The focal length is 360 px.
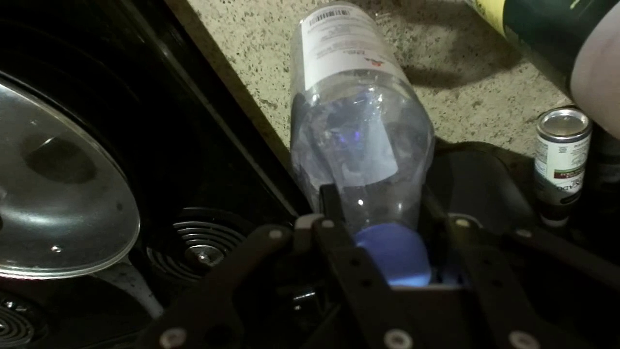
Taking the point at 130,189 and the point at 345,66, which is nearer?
the point at 345,66

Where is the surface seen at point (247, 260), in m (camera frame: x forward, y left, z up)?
(0.104, 0.019, -0.025)

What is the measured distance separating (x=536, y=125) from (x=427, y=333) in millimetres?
425

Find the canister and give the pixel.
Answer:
(561, 43)

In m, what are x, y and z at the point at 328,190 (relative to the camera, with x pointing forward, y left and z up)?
(0.157, -0.007, -0.007)

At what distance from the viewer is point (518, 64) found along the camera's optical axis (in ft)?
1.257

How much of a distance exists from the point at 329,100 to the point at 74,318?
2.174 feet

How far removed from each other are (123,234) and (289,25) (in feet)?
0.890

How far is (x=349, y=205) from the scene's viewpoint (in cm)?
15.7

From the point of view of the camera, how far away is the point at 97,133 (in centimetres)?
27.1

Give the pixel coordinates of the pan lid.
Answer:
[58, 194]

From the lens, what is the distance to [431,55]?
1.226 feet

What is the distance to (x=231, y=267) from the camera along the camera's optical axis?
0.101 meters

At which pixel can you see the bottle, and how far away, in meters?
[358, 121], 0.168 meters

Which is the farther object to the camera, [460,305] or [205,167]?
[205,167]

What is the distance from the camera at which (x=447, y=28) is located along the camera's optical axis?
35.4 centimetres

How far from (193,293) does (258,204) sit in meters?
0.349

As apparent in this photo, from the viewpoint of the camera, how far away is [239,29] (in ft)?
1.136

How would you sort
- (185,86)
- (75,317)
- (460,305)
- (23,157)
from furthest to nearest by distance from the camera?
(75,317)
(23,157)
(185,86)
(460,305)

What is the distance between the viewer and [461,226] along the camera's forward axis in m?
0.125
